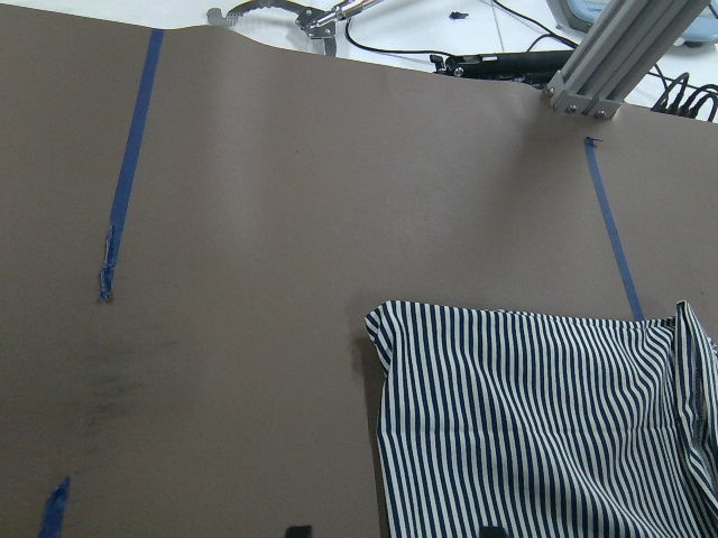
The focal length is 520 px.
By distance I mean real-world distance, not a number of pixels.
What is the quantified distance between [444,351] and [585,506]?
12.9 centimetres

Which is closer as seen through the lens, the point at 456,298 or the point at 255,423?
the point at 255,423

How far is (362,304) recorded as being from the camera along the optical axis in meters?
0.370

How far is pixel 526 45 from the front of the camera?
0.734 metres

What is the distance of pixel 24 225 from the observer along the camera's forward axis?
13.36 inches

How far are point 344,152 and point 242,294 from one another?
0.152 m

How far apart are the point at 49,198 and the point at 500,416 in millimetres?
336

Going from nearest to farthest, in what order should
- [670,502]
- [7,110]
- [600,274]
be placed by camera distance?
[670,502], [7,110], [600,274]

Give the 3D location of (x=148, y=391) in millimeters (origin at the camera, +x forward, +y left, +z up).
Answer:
(310, 125, -71)

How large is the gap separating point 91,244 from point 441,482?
0.893 feet

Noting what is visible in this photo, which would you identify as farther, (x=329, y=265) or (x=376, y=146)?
(x=376, y=146)

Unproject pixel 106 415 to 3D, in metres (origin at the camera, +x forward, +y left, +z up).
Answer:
(0.299, 0.145, -0.082)

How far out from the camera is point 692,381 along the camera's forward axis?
1.276ft

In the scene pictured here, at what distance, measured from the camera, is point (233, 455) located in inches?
12.01

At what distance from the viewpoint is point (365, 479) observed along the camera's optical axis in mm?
316

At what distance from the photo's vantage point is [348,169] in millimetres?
423

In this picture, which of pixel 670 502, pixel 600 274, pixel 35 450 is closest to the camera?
pixel 35 450

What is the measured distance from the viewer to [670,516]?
13.60 inches

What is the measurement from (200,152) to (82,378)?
183 millimetres

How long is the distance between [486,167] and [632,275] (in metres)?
0.153

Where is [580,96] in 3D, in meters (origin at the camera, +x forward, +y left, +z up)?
(0.492, -0.208, 0.165)

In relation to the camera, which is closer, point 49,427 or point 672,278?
point 49,427

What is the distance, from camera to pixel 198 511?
0.287 meters
